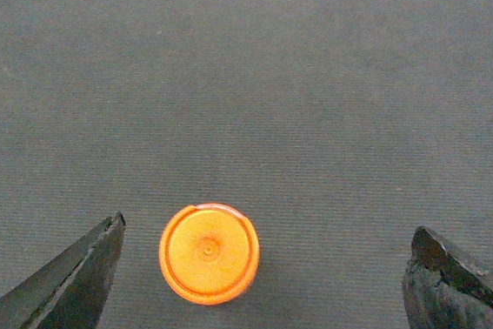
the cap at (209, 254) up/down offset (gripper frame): down 5.6cm
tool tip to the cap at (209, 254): 7.2cm
